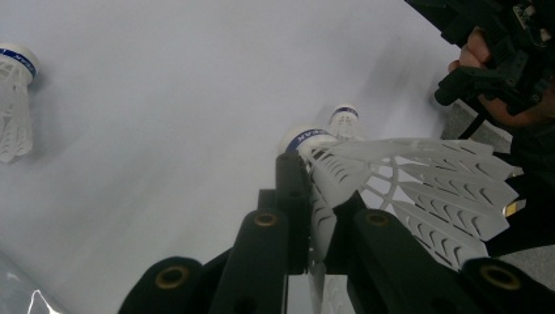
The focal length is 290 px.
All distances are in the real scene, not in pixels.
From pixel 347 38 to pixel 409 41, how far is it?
0.332ft

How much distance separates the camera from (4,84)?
0.187 m

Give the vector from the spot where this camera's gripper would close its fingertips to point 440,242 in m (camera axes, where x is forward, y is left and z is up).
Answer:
(0.018, -0.066, -0.032)

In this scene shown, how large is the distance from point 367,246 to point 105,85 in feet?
0.801

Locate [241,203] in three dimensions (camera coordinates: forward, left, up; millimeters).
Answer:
(232, 30, -38)

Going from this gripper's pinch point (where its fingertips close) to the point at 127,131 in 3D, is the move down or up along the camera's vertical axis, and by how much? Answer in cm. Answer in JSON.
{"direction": "up", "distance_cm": 2.8}

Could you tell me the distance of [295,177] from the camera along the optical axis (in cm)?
9.2

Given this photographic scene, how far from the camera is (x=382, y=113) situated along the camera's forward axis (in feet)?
1.060

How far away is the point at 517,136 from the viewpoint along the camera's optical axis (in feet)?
1.062

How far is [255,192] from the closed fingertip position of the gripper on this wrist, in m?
0.131

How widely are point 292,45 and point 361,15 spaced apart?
5.06 inches

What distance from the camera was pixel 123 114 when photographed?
22.7cm

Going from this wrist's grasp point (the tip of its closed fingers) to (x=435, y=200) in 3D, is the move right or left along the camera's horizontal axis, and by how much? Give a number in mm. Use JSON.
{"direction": "right", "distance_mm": 79}

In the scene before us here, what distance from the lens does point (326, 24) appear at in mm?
347

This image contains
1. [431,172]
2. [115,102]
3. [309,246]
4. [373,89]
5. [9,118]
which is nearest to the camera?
[309,246]

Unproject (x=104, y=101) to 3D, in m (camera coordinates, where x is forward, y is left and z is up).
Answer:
(0.225, 0.139, 0.045)

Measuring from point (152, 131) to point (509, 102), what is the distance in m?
0.289

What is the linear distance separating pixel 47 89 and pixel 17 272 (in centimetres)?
13.0

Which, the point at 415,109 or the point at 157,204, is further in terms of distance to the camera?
the point at 415,109

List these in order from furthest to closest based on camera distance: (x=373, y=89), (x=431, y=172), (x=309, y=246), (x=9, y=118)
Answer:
(x=373, y=89) → (x=9, y=118) → (x=431, y=172) → (x=309, y=246)

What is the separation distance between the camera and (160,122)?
0.234 meters

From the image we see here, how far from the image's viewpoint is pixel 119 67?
24.0cm

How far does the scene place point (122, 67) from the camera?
0.789ft

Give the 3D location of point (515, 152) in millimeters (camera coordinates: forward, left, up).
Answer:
(339, -286, 6)

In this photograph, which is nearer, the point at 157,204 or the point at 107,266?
the point at 107,266

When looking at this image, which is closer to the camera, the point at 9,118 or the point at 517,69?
the point at 9,118

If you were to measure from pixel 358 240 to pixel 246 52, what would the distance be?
0.854 feet
